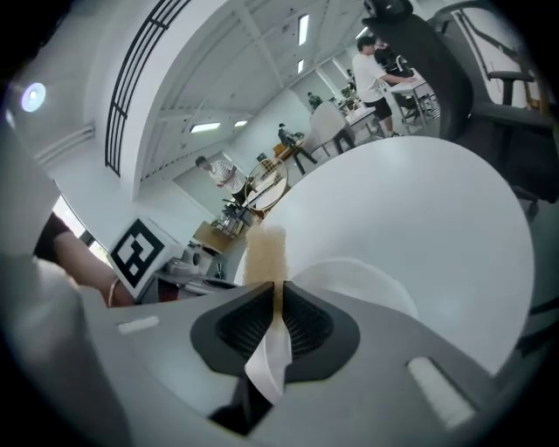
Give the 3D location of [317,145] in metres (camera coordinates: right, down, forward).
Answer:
(0.314, -0.626, 1.028)

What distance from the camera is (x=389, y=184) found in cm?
18.1

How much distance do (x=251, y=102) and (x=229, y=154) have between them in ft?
7.98

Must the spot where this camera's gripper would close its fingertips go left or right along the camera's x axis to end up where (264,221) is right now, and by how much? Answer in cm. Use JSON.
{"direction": "left", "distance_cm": 4.8}

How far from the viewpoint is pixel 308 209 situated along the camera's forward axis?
12.23 inches

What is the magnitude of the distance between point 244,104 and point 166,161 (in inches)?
117.26

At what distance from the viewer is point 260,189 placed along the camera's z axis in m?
1.72

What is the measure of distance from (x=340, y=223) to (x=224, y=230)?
12.005 ft

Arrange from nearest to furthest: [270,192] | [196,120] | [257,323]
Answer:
[257,323]
[270,192]
[196,120]

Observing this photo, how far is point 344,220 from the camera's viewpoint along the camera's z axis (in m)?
0.21

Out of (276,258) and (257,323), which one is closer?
(257,323)

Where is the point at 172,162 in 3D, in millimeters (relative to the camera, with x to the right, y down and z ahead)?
(-3137, -1622, 3057)

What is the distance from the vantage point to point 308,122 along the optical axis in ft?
15.50

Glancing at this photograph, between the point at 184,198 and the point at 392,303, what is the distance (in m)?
4.23

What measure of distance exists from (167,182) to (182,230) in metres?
1.41

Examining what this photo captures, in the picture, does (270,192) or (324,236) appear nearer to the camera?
(324,236)

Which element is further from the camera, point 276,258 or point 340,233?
point 340,233

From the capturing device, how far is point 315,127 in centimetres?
93.2

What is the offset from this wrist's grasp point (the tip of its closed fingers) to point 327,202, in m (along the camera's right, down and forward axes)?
(0.108, -0.089, 0.173)

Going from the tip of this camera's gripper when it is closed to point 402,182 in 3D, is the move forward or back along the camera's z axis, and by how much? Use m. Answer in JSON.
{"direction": "forward", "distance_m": 0.057}

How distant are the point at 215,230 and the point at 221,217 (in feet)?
1.28

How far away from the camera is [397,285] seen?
4.17 inches

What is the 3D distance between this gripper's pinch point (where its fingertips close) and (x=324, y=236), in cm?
14.8

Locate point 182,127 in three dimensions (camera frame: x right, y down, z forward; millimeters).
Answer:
(-2160, -2031, 2191)

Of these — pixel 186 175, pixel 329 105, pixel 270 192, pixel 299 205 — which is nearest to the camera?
pixel 299 205

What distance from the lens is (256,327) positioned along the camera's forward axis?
79mm

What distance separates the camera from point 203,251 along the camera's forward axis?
2930mm
